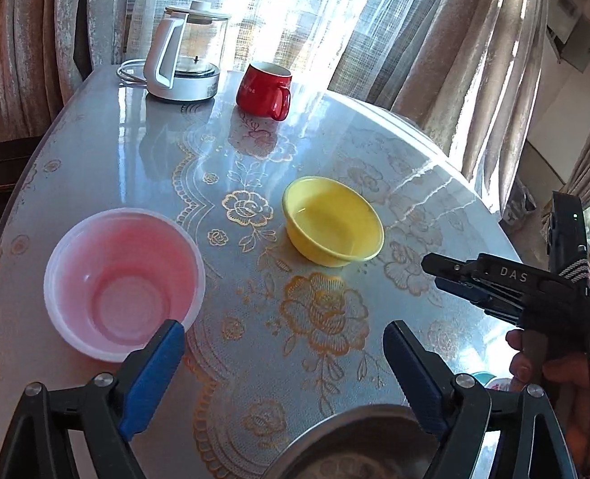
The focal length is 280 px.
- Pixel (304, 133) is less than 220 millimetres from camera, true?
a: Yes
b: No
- b
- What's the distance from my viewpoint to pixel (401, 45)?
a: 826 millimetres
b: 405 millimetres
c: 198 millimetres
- a
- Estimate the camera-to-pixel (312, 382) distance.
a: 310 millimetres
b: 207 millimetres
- b
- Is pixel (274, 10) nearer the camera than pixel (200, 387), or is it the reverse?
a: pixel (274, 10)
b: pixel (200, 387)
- b
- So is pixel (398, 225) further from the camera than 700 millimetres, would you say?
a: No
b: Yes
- a
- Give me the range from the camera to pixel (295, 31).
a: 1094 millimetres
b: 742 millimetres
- b
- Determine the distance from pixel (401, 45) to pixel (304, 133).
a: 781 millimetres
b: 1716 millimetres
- a
